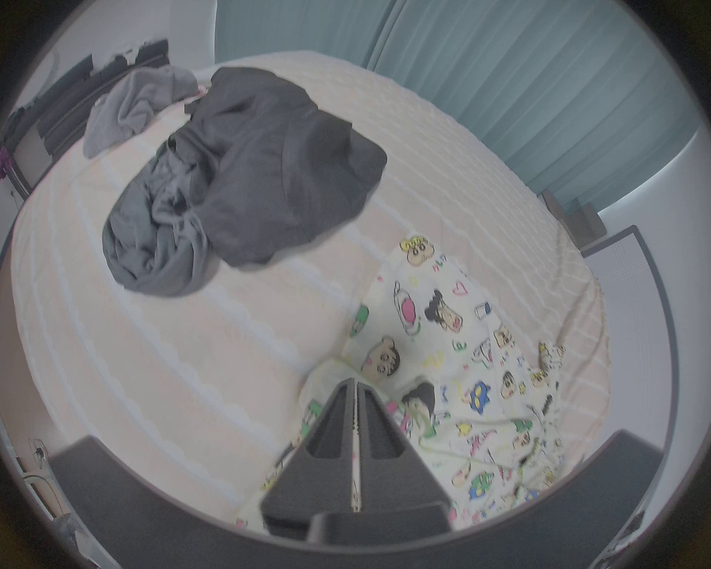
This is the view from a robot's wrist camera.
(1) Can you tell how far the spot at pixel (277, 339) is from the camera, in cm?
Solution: 17.0 cm
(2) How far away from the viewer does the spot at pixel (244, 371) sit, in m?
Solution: 0.151 m
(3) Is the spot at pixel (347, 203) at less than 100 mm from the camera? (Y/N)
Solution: N
